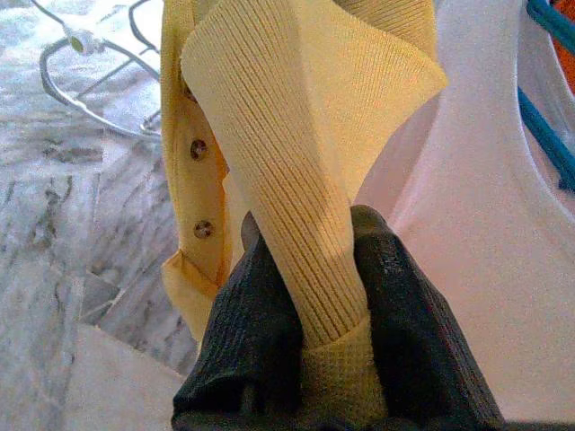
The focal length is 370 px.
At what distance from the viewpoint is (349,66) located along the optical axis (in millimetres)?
101

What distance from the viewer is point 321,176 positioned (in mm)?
64

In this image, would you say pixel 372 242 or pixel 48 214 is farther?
pixel 48 214

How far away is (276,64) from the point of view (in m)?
0.07

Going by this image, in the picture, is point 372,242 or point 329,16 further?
point 329,16

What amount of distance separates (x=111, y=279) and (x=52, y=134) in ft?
1.85

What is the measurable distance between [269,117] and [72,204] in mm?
1038

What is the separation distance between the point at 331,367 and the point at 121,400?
0.78 meters

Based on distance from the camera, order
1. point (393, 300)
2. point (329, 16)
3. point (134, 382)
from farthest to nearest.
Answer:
point (134, 382)
point (329, 16)
point (393, 300)

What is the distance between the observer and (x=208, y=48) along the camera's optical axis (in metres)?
0.07

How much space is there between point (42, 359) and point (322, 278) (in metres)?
0.86

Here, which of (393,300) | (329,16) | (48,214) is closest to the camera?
(393,300)

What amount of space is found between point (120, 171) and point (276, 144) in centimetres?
108.5

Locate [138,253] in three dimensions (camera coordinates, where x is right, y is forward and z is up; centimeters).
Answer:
(-36.0, 87.8, -10.2)

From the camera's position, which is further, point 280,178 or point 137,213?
point 137,213

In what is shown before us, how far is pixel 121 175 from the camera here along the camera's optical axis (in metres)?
1.02

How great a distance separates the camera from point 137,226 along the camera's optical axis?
3.037ft

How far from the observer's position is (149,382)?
0.71m

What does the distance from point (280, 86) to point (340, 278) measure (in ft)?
0.12

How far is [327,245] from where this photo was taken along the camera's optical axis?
6.1cm

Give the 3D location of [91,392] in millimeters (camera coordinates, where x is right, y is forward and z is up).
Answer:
(-371, 685, -341)

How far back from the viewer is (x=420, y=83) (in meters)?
0.12

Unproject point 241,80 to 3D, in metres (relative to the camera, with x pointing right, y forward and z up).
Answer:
(-0.009, 0.070, 0.025)
